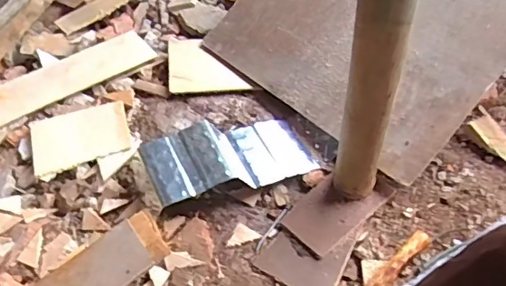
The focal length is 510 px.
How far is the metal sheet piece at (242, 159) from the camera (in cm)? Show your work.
Endpoints: (147, 171), (301, 140)
Actual size: about 27.4 cm
Apparent size = sqrt((301 - 147)^2 + (171 - 140)^2) = 157 px
Distance from the camera = focal length * actual size / apparent size = 510 * 27.4 / 157 = 89.0 cm
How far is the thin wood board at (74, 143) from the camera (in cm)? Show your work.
Endpoints: (31, 149), (128, 124)
Actual size: about 18.2 cm
Apparent size = sqrt((128 - 31)^2 + (149 - 124)^2) = 100 px
Distance from the camera = focal length * actual size / apparent size = 510 * 18.2 / 100 = 92.8 cm
